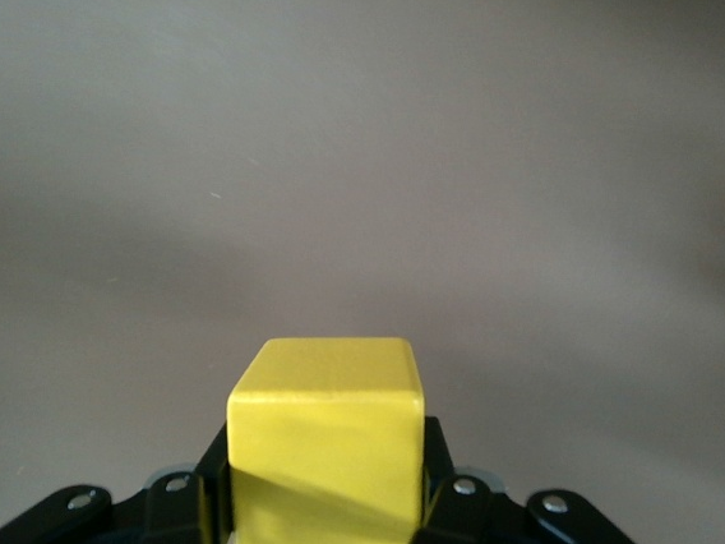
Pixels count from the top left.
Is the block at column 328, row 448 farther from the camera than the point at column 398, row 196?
Nope
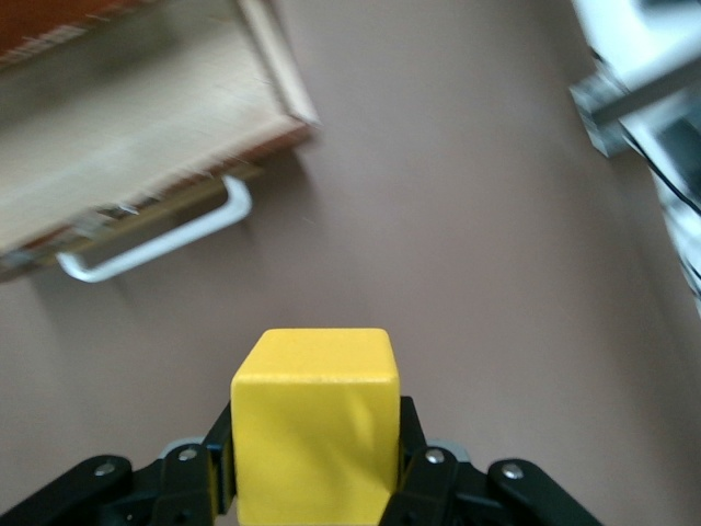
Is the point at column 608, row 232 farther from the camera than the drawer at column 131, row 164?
Yep
